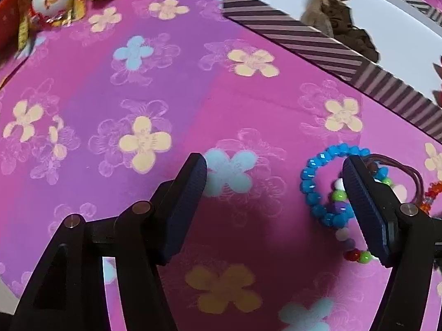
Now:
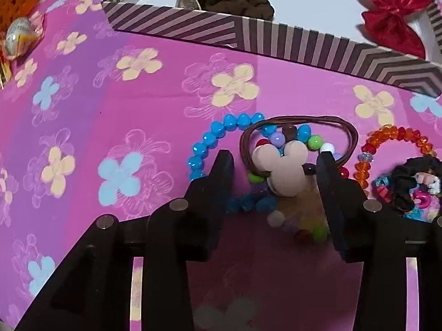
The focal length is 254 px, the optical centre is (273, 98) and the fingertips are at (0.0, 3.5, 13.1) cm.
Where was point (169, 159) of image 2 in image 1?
[283, 166]
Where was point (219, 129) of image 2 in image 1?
[335, 153]
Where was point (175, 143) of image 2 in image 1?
[289, 153]
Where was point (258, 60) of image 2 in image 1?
[362, 98]
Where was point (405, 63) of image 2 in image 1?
out of view
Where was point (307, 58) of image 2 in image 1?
[400, 110]
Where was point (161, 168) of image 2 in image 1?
[275, 173]
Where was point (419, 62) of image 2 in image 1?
out of view
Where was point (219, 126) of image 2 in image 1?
[335, 150]
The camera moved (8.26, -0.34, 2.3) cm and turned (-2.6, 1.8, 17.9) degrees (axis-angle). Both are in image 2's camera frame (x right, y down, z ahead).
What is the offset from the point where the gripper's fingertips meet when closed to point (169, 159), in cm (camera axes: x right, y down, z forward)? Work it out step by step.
Same point in image 1: (283, 166)
Lens distortion: too large to triangulate
Depth by eye ~ 15.2 cm
Right of the camera ~ -6.8 cm
Down from the camera ~ 4.0 cm
Offset = (right, down, depth) - fingertips = (-6.8, 4.0, 15.2) - (0.0, 3.5, 13.1) = (-6.8, 0.5, 2.1) cm
Between the fingers? no
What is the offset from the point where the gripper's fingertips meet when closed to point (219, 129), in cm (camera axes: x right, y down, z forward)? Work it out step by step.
Same point in image 1: (335, 153)
Lens distortion: small
Corrected for the turn = (335, 153) rotated by (2.6, -1.8, -17.9) degrees = (338, 121)
Parallax in x = 338 - 219 = 119 px
Pixels from centre = 338 - 273 = 65 px
Depth = (focal length * move right - pixels from centre * move ahead) / parallax = (254 * 8.26 - 65 * 2.3) / 119 = (2098.04 - 149.5) / 119 = 1948.54 / 119 = 16.4 cm
Right of the camera = (x - centre x) * depth / focal length = (219 - 273) * 16.4 / 254 = -3.5 cm
Down from the camera = (y - centre y) * depth / focal length = (129 - 98) * 16.4 / 254 = 2.0 cm
Offset = (right, down, depth) - fingertips = (-3.5, 2.0, 16.4) - (0.0, 3.5, 13.1) = (-3.5, -1.5, 3.3) cm
Between the fingers? no
